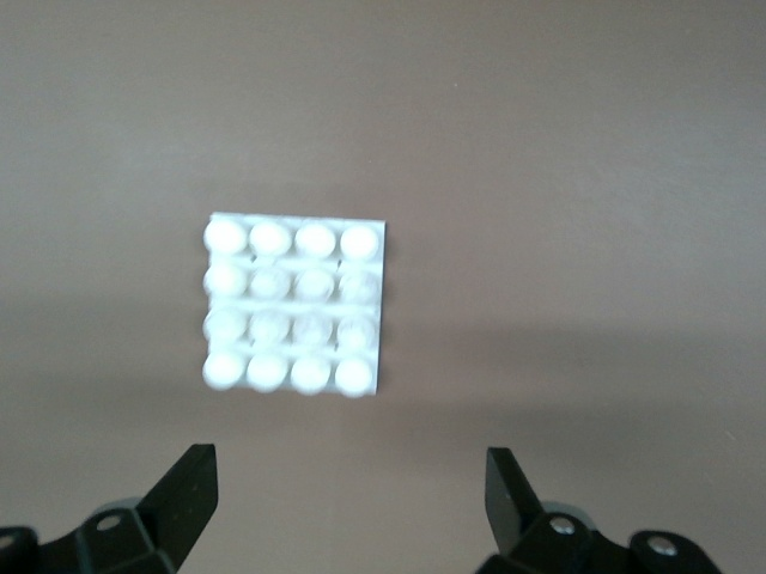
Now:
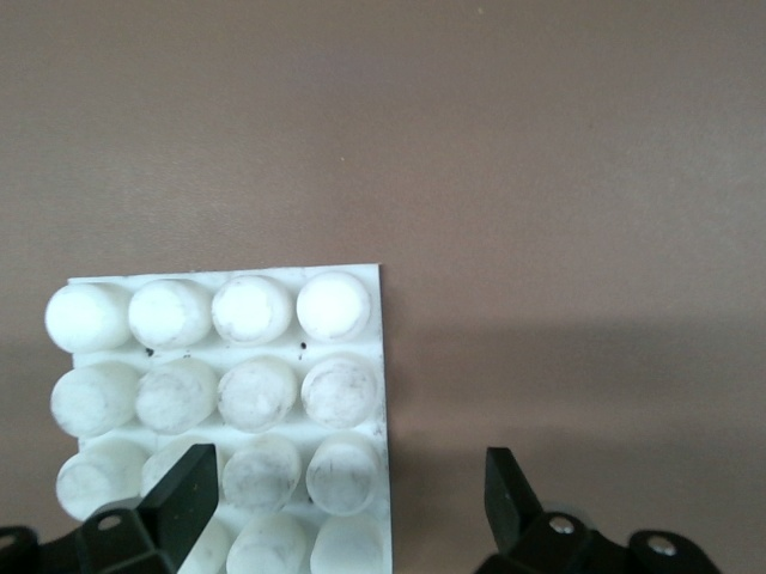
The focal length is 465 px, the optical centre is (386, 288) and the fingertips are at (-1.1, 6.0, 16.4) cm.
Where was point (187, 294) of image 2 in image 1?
[282, 230]
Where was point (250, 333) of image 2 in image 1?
[313, 254]
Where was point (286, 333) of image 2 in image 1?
[331, 254]
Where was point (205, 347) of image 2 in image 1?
[288, 257]
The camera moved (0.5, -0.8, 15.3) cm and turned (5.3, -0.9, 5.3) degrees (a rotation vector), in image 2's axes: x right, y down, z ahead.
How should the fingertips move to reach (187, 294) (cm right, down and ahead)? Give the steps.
In image 1: (282, 230)
Lens distortion: small
Without the rotation = (282, 230) rotated by (-5.3, 0.9, -5.3) degrees = (287, 283)
Parallax in x = 287 - 187 = 100 px
Pixels from centre = 287 - 386 = -99 px
Depth = (focal length × move right - pixels from centre × move ahead) / parallax = (465 × 0.5 - (-99) × 15.3) / 100 = (232.5 - (-1514.7)) / 100 = 1747.2 / 100 = 17.5 cm
Right of the camera = (x - centre x) × depth / focal length = (187 - 386) × 17.5 / 465 = -7.5 cm
Down from the camera = (y - centre y) × depth / focal length = (294 - 288) × 17.5 / 465 = 0.2 cm
Offset = (right, down, depth) - fingertips = (-7.5, 0.2, 17.5) - (-1.1, 6.0, 16.4) = (-6.4, -5.8, 1.1) cm
Would the fingertips close on that exact spot? no
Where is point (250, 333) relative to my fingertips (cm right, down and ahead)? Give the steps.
In image 1: (313, 254)
Lens distortion: small
Without the rotation = (313, 254) rotated by (-5.3, 0.9, -5.3) degrees = (320, 304)
Parallax in x = 320 - 250 = 70 px
Pixels from centre = 320 - 386 = -66 px
Depth = (focal length × move right - pixels from centre × move ahead) / parallax = (465 × 0.5 - (-66) × 15.3) / 70 = (232.5 - (-1009.8)) / 70 = 1242.3 / 70 = 17.7 cm
Right of the camera = (x - centre x) × depth / focal length = (250 - 386) × 17.7 / 465 = -5.2 cm
Down from the camera = (y - centre y) × depth / focal length = (333 - 288) × 17.7 / 465 = 1.7 cm
Offset = (right, down, depth) - fingertips = (-5.2, 1.7, 17.7) - (-1.1, 6.0, 16.4) = (-4.1, -4.3, 1.3) cm
Would the fingertips close on that exact spot? no
